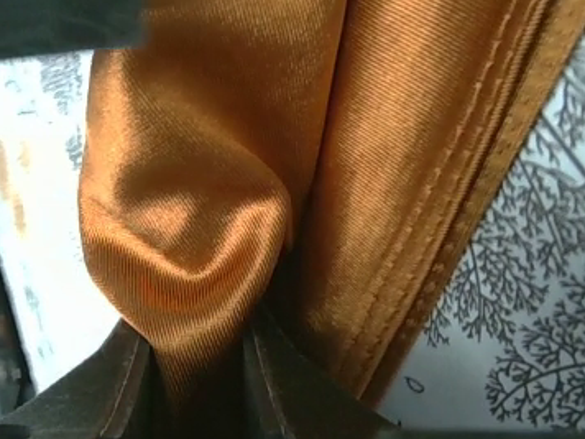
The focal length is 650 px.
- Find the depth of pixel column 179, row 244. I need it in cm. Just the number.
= 11.3
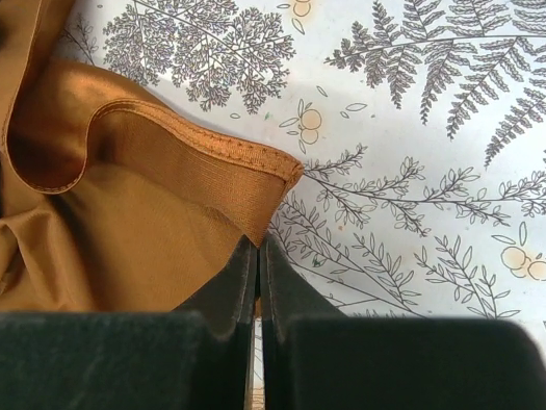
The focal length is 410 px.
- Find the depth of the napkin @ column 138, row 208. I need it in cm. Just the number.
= 23.0
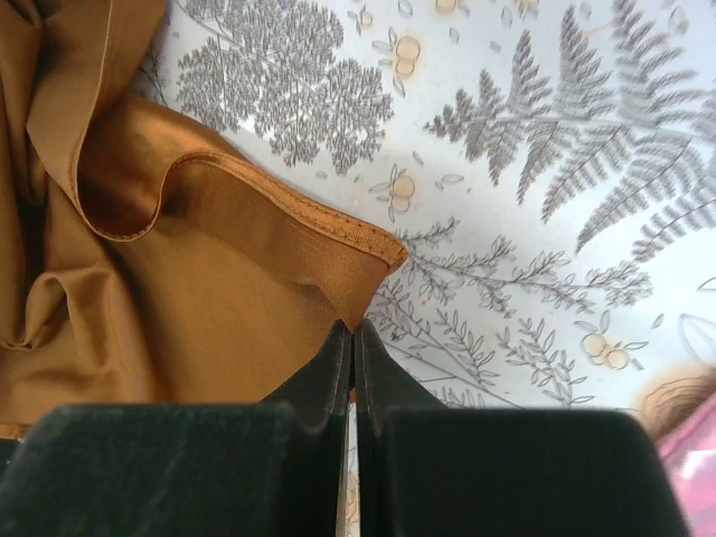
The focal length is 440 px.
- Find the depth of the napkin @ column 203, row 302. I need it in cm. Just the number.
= 23.3
